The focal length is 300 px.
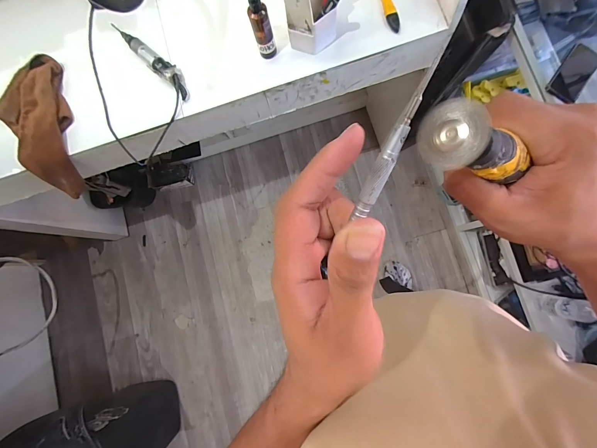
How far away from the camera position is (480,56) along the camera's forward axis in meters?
0.776

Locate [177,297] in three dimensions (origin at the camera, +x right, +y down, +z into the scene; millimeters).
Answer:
(-568, 342, 1386)

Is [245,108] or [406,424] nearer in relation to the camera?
[406,424]

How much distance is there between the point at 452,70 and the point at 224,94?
2.168 feet

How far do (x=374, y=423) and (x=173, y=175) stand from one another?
1375 mm

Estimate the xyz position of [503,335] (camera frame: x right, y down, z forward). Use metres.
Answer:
(0.171, 0.093, 0.247)

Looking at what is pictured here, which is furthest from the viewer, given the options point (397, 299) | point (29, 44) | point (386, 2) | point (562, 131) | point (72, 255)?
point (72, 255)

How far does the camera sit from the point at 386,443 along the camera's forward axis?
172 mm

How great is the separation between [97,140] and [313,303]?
0.787 meters

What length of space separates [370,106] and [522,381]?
1297 mm

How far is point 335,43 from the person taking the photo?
62.4 centimetres

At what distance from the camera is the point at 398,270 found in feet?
4.126

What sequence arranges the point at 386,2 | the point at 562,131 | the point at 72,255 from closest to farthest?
the point at 562,131, the point at 386,2, the point at 72,255

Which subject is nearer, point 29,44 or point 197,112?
point 197,112

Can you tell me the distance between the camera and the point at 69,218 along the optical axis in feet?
3.457

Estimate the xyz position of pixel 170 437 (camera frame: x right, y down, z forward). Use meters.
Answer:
(-0.537, 0.895, 1.243)

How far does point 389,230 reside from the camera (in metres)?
1.318

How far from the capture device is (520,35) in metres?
0.740

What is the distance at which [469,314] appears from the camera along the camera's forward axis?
0.289 meters

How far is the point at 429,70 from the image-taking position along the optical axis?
29.22 inches

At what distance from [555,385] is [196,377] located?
142.0 cm

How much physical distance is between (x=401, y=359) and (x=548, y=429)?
0.101 metres

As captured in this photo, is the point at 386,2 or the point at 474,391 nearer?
the point at 474,391
